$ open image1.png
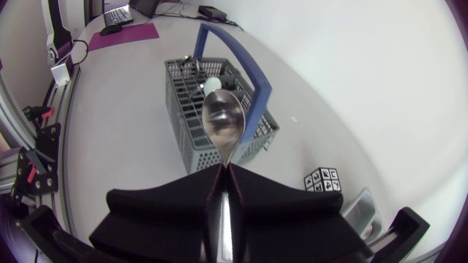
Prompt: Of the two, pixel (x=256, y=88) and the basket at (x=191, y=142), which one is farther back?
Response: The basket at (x=191, y=142).

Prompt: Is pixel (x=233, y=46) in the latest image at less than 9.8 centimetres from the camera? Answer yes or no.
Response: No.

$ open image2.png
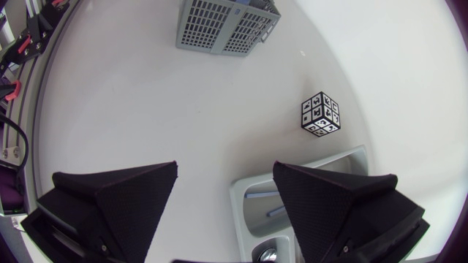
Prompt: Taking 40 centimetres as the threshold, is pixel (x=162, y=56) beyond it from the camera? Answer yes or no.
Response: No.

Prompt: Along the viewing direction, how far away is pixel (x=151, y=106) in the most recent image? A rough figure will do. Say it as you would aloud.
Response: Twenty-one centimetres.

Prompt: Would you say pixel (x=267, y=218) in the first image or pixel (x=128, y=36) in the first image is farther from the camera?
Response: Pixel (x=128, y=36) in the first image.

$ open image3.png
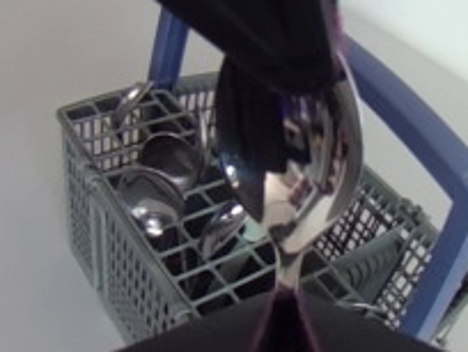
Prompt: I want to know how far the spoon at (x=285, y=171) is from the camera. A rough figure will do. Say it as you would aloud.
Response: Eleven centimetres.

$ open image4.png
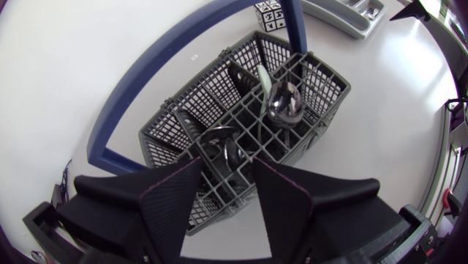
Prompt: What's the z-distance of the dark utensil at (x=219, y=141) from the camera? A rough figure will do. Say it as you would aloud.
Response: Sixteen centimetres.

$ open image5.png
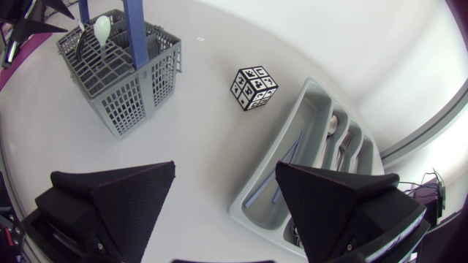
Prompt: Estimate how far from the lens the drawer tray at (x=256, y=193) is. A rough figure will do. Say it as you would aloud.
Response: Twenty-five centimetres.

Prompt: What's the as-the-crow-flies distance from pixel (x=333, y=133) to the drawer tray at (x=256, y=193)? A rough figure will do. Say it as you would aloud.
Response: Twenty-six centimetres.

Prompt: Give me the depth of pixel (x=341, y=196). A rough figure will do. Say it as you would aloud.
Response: Five centimetres.

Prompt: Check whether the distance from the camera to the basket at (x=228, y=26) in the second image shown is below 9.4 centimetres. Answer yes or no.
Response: No.

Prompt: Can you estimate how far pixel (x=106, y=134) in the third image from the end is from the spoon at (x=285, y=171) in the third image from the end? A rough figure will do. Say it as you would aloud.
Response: Twenty centimetres.

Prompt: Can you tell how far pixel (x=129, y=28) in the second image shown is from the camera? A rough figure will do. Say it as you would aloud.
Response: Twenty-four centimetres.

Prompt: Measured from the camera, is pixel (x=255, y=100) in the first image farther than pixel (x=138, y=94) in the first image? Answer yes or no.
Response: No.

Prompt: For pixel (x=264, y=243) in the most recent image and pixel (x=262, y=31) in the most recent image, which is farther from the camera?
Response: Pixel (x=262, y=31) in the most recent image.

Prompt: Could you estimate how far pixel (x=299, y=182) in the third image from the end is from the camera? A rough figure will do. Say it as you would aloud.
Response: Eleven centimetres.

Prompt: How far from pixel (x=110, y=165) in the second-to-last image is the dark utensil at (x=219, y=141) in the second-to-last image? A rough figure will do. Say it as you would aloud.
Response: Ten centimetres.

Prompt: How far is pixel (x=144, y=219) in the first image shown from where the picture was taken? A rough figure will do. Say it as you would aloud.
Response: Four centimetres.

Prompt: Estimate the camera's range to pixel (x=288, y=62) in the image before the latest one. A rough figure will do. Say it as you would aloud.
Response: Sixteen centimetres.

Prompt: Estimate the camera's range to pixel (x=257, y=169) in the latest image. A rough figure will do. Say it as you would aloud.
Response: Twenty-three centimetres.

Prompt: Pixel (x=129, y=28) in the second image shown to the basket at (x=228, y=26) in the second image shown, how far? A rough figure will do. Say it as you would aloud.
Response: Nineteen centimetres.

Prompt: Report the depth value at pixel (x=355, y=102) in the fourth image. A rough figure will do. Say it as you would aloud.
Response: Twenty-three centimetres.

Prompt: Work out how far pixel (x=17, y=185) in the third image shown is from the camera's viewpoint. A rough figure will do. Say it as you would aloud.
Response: Forty-one centimetres.

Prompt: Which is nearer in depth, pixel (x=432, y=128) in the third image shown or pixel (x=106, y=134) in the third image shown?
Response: Pixel (x=432, y=128) in the third image shown.

